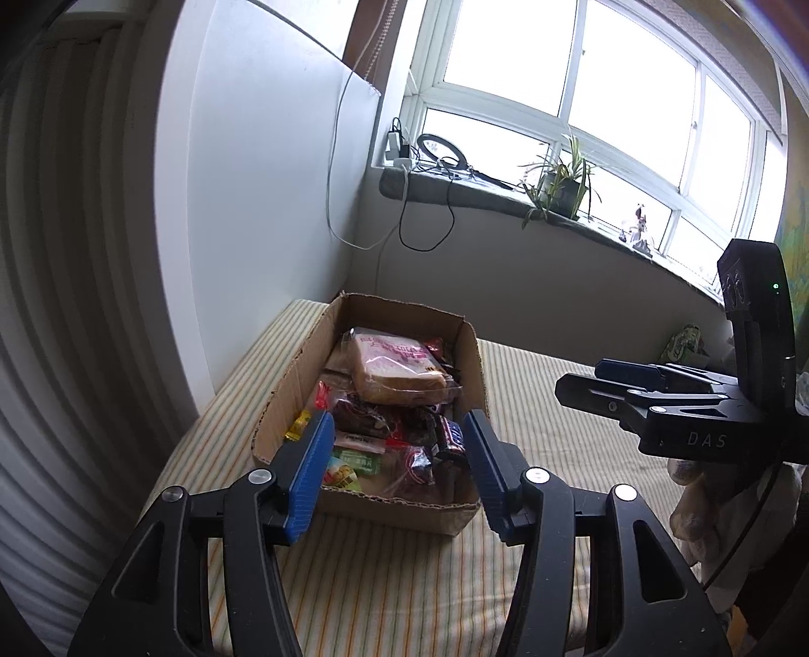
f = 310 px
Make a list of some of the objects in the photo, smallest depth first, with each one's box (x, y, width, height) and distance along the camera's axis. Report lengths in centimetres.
- clear plastic snack package: [380, 445, 62, 59], 21.1 cm
- green snack package: [323, 456, 39, 36], 21.5 cm
- dark snack package: [403, 447, 31, 38], 22.3 cm
- dark snack package: [432, 416, 34, 45], 23.1 cm
- green snack package: [332, 448, 48, 28], 24.7 cm
- yellow snack package: [285, 409, 27, 32], 25.4 cm
- dark snack package: [329, 390, 67, 49], 27.0 cm
- clear plastic snack package: [343, 327, 118, 79], 28.2 cm
- dark snack package: [392, 407, 44, 42], 29.2 cm
- cardboard box: [252, 293, 235, 243], 39.5 cm
- potted green plant: [521, 134, 74, 94], 66.9 cm
- small white figurine: [619, 204, 34, 53], 79.0 cm

